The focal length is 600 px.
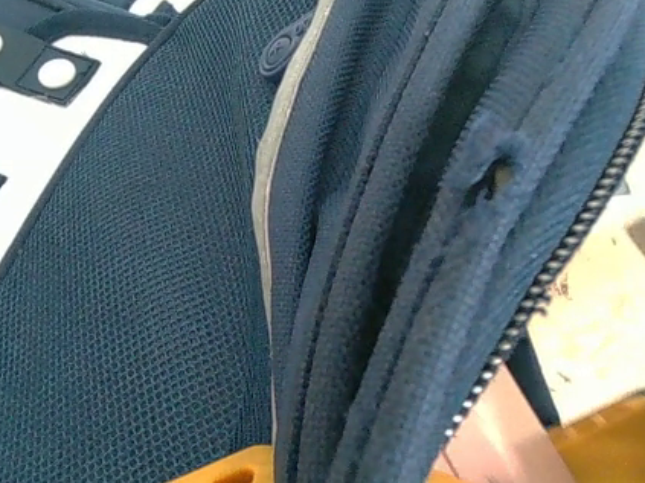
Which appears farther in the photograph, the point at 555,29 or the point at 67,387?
the point at 67,387

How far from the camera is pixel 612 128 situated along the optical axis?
0.062 meters

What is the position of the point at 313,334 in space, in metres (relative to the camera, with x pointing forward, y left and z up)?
(0.068, 0.001, -0.011)

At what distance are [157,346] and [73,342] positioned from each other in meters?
0.022

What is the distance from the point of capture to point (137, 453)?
0.415 feet

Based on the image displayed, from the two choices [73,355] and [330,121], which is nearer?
[330,121]

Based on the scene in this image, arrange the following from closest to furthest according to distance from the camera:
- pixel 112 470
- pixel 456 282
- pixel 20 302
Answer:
pixel 456 282, pixel 112 470, pixel 20 302

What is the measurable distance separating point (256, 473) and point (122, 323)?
73 mm

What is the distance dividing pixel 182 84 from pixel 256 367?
8.3cm

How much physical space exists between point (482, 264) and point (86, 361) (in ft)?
0.365

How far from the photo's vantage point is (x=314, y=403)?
0.064m

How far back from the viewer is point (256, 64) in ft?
0.512

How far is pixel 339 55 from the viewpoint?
0.092 metres

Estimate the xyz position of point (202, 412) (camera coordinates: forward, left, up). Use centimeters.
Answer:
(12.9, 2.7, -3.8)

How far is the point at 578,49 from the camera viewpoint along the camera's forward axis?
60mm

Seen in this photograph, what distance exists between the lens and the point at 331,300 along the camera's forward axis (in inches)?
2.66

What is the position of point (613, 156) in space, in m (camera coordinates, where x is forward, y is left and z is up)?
(0.062, -0.030, 0.009)

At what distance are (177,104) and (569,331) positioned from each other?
355mm

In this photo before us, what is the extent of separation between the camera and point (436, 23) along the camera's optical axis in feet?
0.232

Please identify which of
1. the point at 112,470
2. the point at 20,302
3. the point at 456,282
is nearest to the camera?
the point at 456,282

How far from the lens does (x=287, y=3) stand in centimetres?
15.7

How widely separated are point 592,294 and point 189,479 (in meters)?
0.440

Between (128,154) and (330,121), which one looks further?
(128,154)
